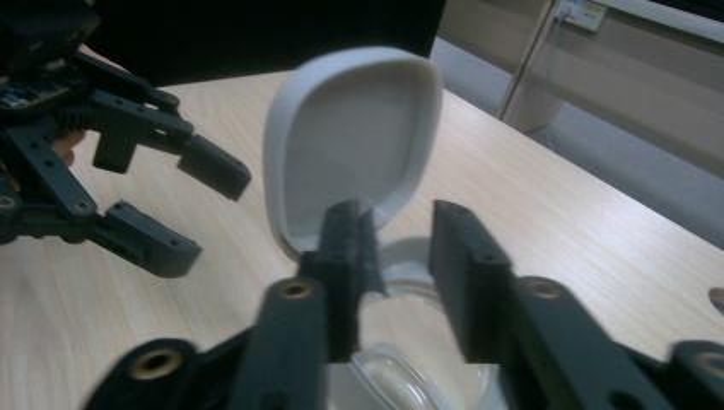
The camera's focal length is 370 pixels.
Operator: Identify whichever of point x=320, y=84 and point x=263, y=120 lies farther from the camera. Tell me briefly.
Robot: Probably point x=263, y=120.
Operator: How far is it from point x=357, y=99 over to point x=571, y=209? Tell me briefly.
Robot: 35.1 centimeters or so.
Operator: closer one? point x=159, y=197 / point x=408, y=87
Tell me briefly.
Robot: Looks like point x=408, y=87.
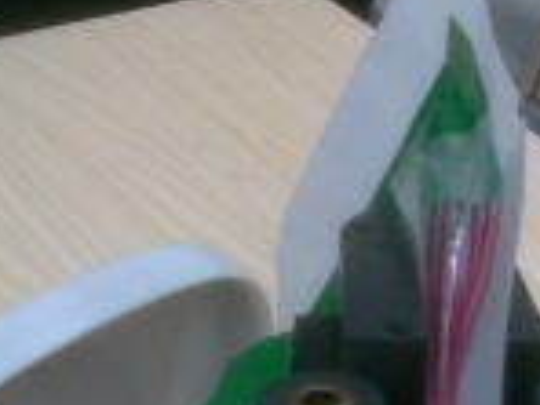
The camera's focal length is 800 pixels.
Operator: Identify whichever of point x=20, y=381 and point x=125, y=34 lies farther from the camera. Tell me briefly.
Robot: Probably point x=125, y=34.
Operator: How far is it from point x=220, y=355 over to point x=187, y=180? Tell me briefly.
Robot: 28.4 centimeters or so.
Operator: closer one? point x=220, y=355 / point x=333, y=67
Tell me briefly.
Robot: Looks like point x=220, y=355.
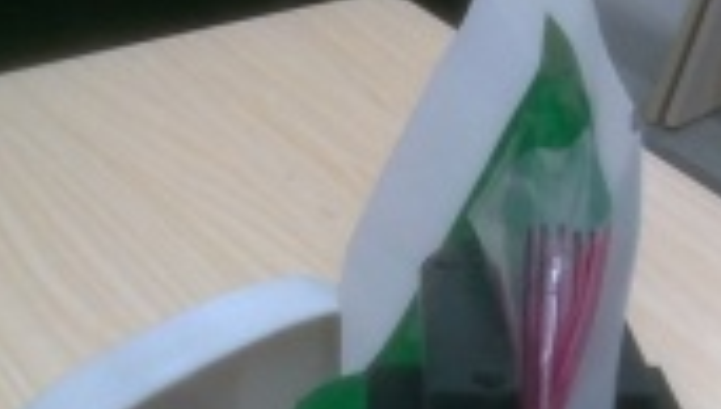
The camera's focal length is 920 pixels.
Operator: Identify whichever of point x=200, y=234 and point x=718, y=132 lies farther from the camera. Tell me briefly.
Robot: Probably point x=718, y=132.
Operator: How far is it from point x=647, y=61 over to point x=672, y=297? Tell me briefly.
Robot: 167.3 centimeters or so.
Operator: closer one? point x=6, y=82 / point x=714, y=111
Tell me briefly.
Robot: Looks like point x=6, y=82.
